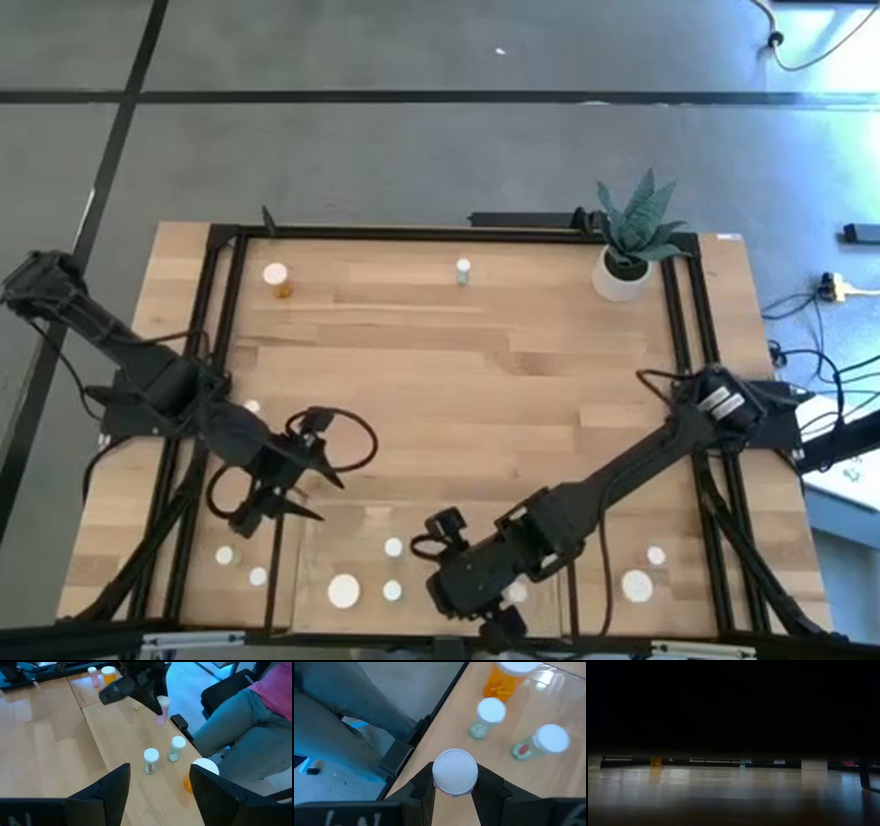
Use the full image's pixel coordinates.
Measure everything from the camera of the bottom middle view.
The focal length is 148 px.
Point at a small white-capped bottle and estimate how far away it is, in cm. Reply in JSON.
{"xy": [454, 772], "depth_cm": 8.3}
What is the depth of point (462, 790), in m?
0.080
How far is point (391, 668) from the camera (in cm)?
121.6
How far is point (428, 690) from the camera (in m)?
1.139
